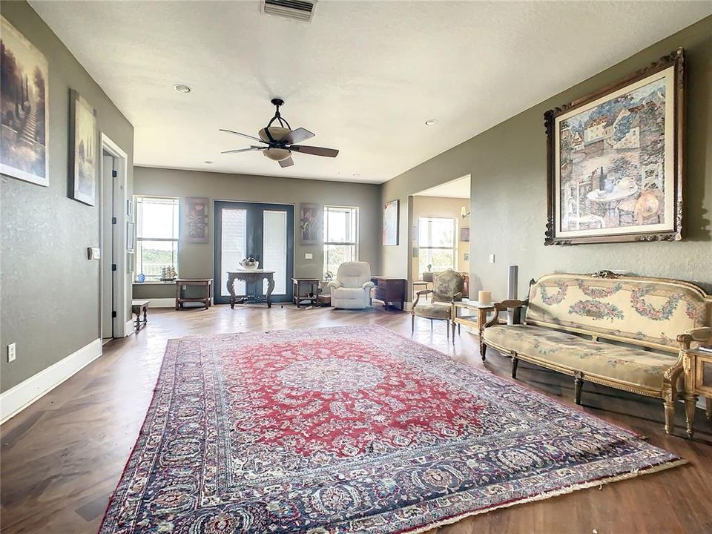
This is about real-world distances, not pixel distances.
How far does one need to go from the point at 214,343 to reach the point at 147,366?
0.95 m

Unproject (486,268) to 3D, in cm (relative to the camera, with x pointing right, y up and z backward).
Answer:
(186, -2, -521)

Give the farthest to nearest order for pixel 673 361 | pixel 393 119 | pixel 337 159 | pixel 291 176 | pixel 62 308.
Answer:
1. pixel 291 176
2. pixel 337 159
3. pixel 393 119
4. pixel 62 308
5. pixel 673 361

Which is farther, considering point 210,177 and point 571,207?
point 210,177

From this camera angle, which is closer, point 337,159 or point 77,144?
point 77,144

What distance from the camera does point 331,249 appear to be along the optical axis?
29.5ft

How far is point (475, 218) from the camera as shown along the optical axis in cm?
545

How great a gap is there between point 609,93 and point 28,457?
16.4 ft

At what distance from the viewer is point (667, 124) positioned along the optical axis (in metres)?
2.90

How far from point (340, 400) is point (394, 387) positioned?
1.69 ft

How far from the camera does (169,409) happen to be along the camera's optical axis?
2477 mm

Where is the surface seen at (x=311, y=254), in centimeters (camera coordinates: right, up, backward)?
(-105, 29, -873)

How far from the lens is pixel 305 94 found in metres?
4.11

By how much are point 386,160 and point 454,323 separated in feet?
11.6

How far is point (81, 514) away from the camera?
149cm

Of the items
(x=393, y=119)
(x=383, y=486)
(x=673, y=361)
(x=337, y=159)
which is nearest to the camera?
(x=383, y=486)

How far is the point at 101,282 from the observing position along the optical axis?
4.00 metres

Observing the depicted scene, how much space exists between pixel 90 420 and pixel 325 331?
3158mm

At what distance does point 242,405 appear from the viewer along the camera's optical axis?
2.58 meters

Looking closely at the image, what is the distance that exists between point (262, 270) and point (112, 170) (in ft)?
12.7

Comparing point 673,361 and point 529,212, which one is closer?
point 673,361

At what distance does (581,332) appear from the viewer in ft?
11.0

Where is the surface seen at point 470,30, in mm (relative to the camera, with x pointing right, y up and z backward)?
(901, 1864, -2881)
